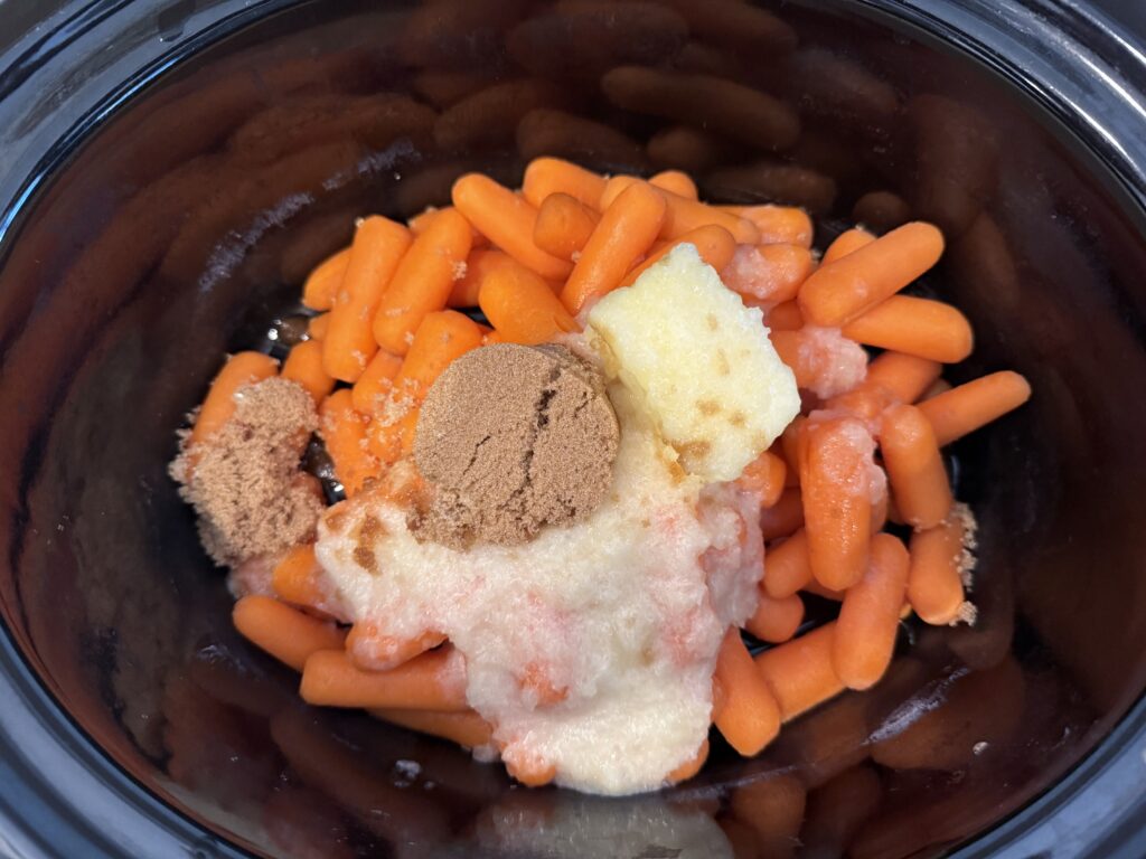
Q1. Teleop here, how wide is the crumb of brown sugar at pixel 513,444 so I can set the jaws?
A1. Looks like 0.052 metres.

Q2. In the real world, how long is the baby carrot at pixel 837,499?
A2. Maybe 0.046 metres.

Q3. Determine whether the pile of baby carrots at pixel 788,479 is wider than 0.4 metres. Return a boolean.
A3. false

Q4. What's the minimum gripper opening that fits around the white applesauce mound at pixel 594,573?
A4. I'd put it at 0.135 metres.

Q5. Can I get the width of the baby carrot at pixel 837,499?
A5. I'd estimate 0.018 metres.

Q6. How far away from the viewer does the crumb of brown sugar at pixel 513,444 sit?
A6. The depth is 0.371 metres.

